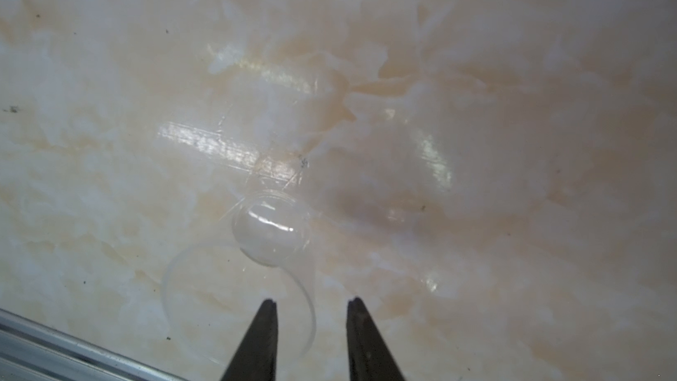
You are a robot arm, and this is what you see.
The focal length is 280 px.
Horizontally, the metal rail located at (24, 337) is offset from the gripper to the left.
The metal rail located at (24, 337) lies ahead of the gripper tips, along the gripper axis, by 59mm.
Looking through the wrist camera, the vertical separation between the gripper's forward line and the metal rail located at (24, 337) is 103mm down.
